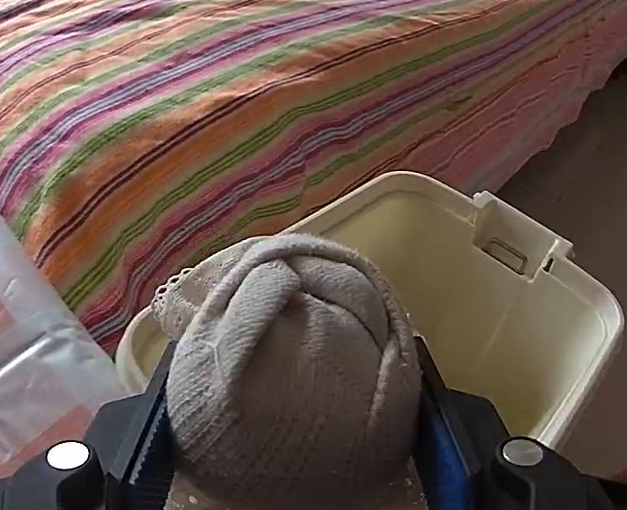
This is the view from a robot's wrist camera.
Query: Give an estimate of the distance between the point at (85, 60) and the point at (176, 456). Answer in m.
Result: About 0.402 meters, straight-line.
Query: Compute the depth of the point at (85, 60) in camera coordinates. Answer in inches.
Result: The point at (85, 60) sits about 15.8 inches away.
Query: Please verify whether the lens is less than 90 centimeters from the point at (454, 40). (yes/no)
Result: yes
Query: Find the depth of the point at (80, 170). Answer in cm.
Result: Around 31.4 centimeters.
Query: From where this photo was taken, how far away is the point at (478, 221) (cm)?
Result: Looks like 31.4 centimeters.
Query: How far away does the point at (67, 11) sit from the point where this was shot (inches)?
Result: 18.9 inches or so.
